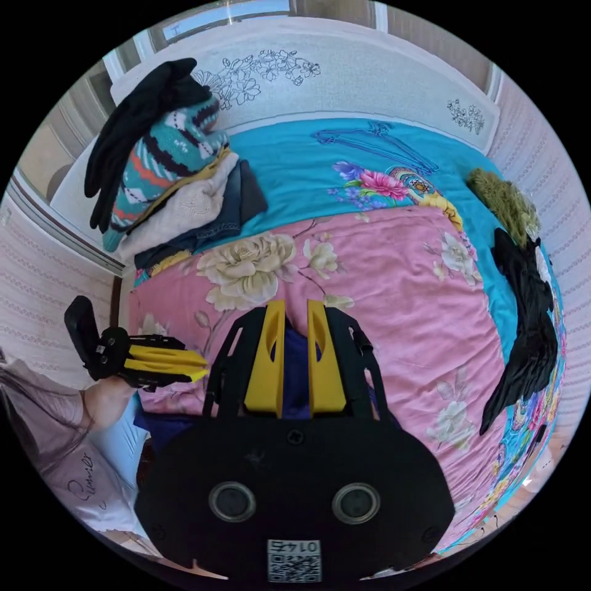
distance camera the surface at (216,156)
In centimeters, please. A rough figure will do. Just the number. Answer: 26
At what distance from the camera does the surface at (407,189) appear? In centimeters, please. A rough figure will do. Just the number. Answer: 37
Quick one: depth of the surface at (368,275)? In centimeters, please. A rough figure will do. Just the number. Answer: 31
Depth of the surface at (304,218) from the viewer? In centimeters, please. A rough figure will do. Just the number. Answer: 37
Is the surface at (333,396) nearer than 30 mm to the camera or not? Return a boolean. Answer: False
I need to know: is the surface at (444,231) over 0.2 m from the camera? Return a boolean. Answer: True
